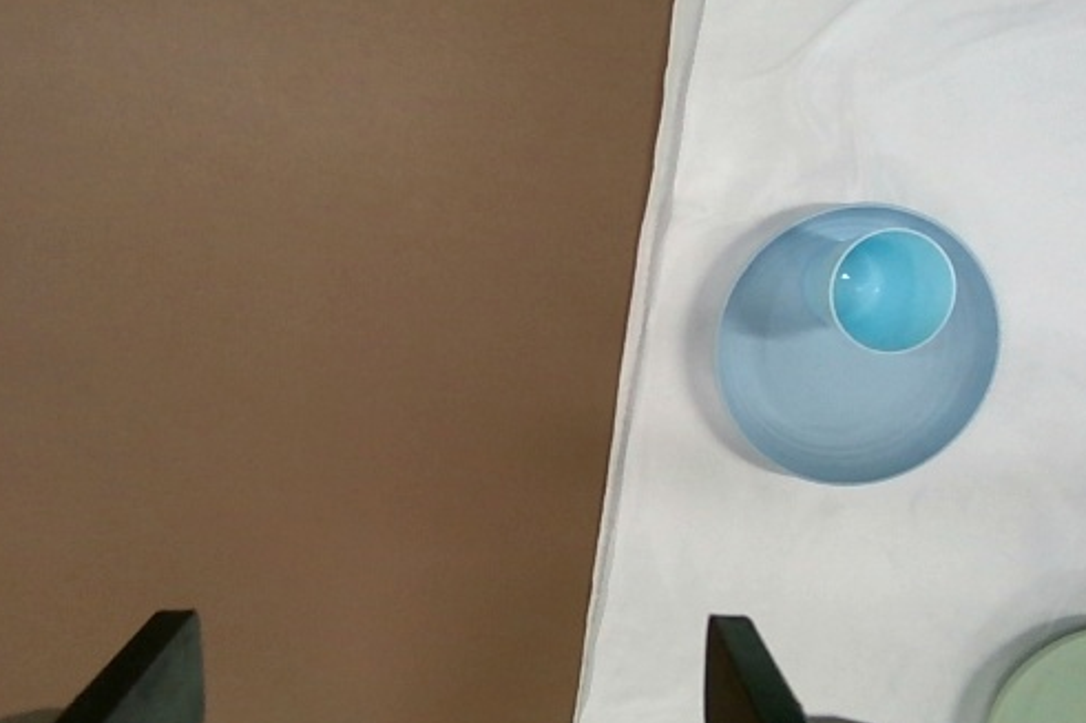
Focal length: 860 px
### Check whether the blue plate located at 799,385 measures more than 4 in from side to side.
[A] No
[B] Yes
[B] Yes

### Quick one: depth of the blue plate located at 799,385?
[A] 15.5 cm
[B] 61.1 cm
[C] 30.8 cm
[B] 61.1 cm

